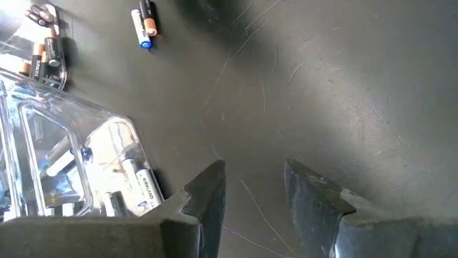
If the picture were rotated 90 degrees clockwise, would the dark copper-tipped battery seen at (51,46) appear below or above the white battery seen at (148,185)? above
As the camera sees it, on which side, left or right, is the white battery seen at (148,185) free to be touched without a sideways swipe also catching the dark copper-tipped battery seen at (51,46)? right
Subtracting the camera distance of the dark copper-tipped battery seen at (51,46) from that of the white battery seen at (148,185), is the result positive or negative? negative
